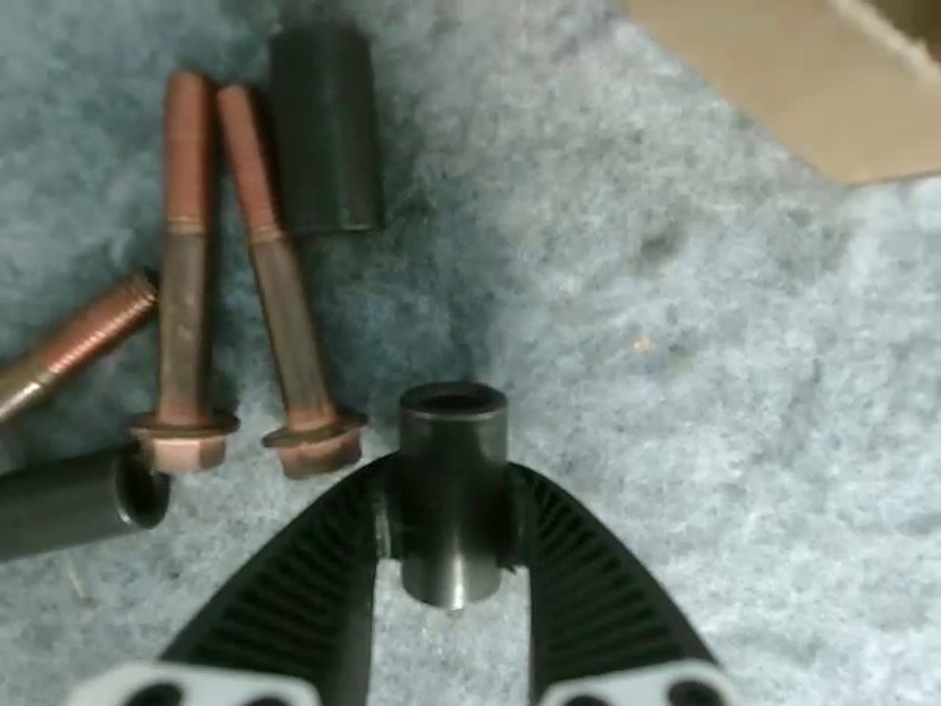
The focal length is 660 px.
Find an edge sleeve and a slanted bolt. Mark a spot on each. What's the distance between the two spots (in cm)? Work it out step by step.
Edge sleeve: pixel (66, 505), depth ≈ 13.0 cm
Slanted bolt: pixel (81, 343), depth ≈ 13.1 cm
Difference across the image ≈ 3.2 cm
Depth difference = 13.1 − 13.0 = 0.1 cm
Distance = √(difference across the image² + depth difference²) = √(3.2² + 0.1²) = 3.2 cm
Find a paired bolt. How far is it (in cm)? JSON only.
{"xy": [184, 325], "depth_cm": 12.6}
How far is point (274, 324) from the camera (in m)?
0.13
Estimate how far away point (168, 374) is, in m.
0.12
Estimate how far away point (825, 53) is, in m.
0.09
